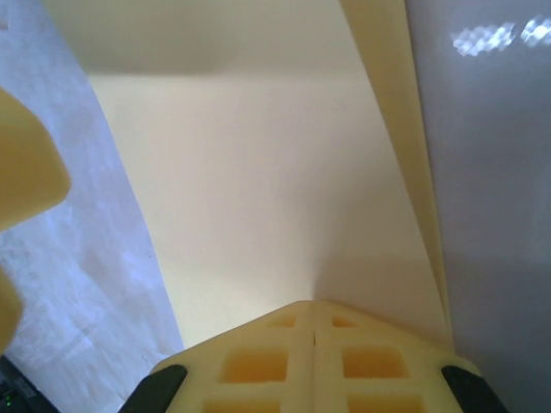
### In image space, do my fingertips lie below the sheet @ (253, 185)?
Yes.

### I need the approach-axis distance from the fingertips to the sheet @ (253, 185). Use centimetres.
1 cm.

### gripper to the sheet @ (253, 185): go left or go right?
Left.

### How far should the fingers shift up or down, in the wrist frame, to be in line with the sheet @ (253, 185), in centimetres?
3 cm up.

